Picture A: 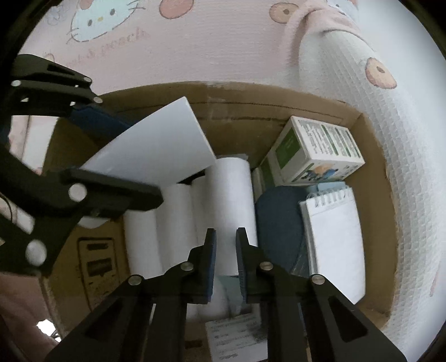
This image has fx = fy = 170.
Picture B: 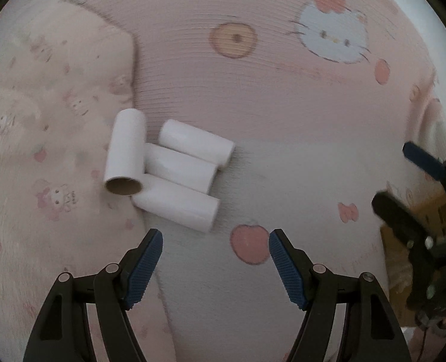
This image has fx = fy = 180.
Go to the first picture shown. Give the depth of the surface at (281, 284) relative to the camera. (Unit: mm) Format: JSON {"value_mm": 65}
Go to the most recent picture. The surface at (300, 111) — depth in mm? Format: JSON {"value_mm": 269}
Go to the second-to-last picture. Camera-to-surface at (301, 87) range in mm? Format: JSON {"value_mm": 305}
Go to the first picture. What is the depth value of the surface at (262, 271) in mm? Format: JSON {"value_mm": 76}
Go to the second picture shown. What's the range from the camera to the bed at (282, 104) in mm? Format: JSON {"value_mm": 262}
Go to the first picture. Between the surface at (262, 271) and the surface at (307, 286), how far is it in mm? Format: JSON {"value_mm": 24}
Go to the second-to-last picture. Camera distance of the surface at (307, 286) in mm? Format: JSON {"value_mm": 65}
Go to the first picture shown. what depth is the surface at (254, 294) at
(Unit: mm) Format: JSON {"value_mm": 65}
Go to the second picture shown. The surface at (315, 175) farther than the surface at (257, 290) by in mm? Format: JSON {"value_mm": 79}
